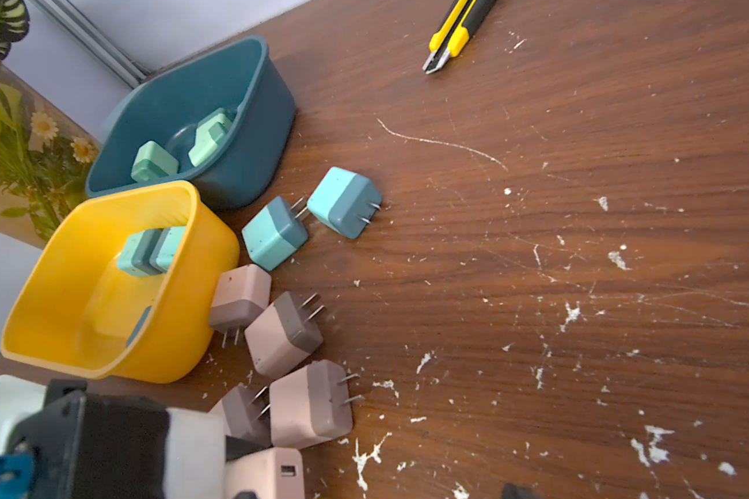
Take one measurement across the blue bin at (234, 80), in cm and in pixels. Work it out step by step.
Physical span ~ 26.4 cm
Opposite edges: (87, 193), (292, 98)
Apparent span = sqrt((292 - 87)**2 + (193 - 98)**2) = 226 px
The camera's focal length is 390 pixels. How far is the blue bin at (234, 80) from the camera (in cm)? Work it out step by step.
Depth = focal length * physical span / apparent span = 390 * 26.4 / 226 = 45.6 cm
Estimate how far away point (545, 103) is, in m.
0.29
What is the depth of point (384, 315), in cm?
28.0
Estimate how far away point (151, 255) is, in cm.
40.0
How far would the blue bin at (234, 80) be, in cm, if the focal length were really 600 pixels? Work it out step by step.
Depth = focal length * physical span / apparent span = 600 * 26.4 / 226 = 70.1 cm
